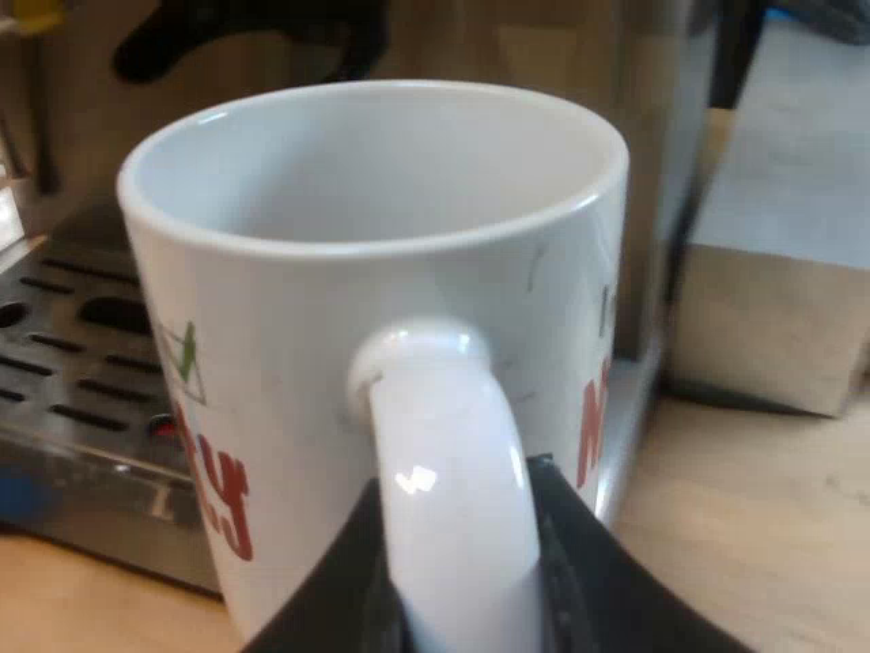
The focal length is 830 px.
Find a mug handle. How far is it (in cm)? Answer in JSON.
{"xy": [449, 463], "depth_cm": 8.7}
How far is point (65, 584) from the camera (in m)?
0.332
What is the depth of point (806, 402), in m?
0.363
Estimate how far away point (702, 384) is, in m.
0.377
